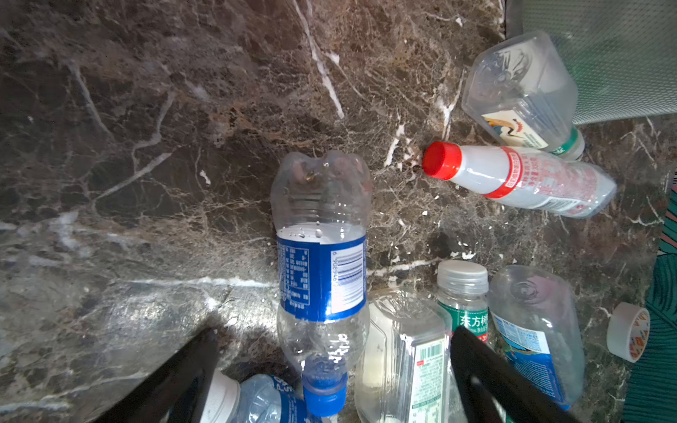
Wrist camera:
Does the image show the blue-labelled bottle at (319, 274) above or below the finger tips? Above.
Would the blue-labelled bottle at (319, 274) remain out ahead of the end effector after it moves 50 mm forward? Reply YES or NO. NO.
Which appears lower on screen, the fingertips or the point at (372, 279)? The fingertips.
